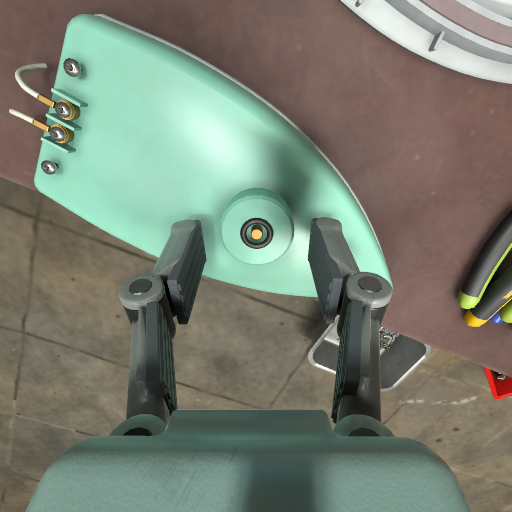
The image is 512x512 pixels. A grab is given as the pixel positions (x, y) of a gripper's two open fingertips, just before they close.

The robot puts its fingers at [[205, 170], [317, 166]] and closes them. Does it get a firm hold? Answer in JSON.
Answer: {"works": false, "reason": "misses"}

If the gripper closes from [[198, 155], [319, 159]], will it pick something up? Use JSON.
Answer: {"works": false, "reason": "misses"}

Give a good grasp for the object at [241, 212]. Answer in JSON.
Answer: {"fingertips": [[202, 222], [311, 225]]}

